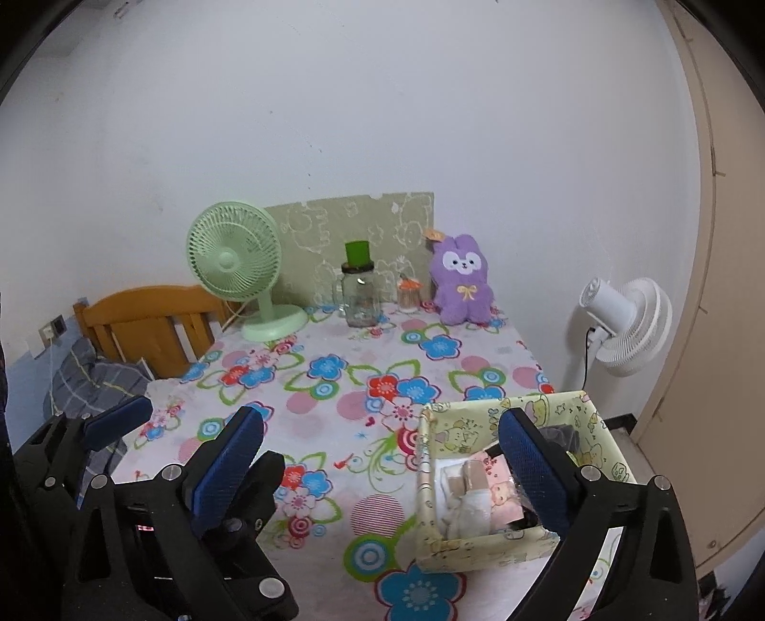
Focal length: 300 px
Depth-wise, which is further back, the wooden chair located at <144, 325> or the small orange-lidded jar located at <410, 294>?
Probably the wooden chair.
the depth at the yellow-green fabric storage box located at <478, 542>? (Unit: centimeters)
The depth is 15.5 cm.
